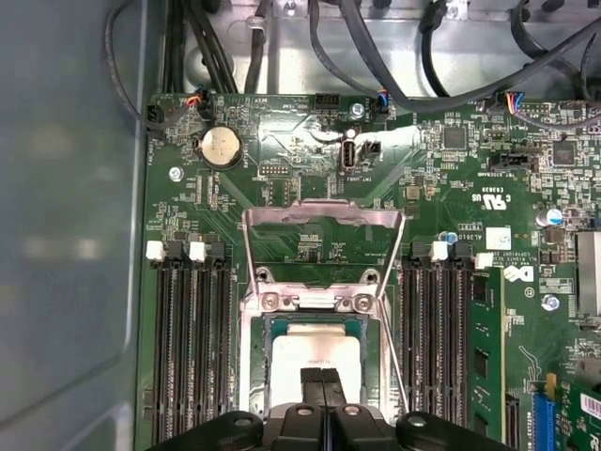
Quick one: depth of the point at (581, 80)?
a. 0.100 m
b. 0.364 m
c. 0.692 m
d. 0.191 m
d.
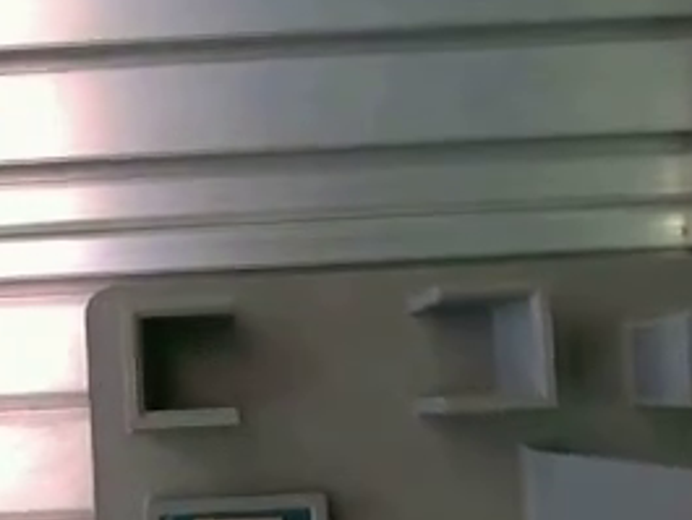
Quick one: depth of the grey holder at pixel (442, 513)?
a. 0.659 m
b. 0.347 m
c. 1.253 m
b.
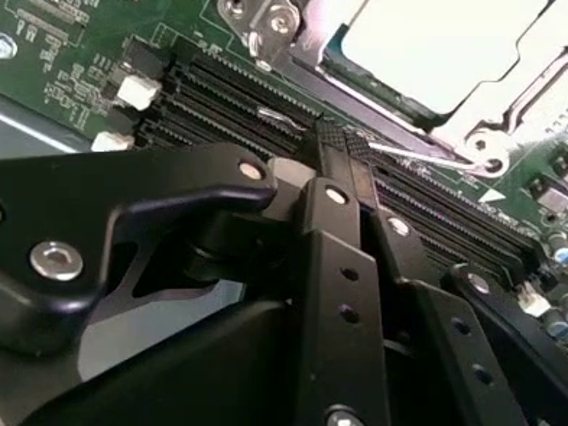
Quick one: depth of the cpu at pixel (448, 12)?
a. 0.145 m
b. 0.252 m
a.
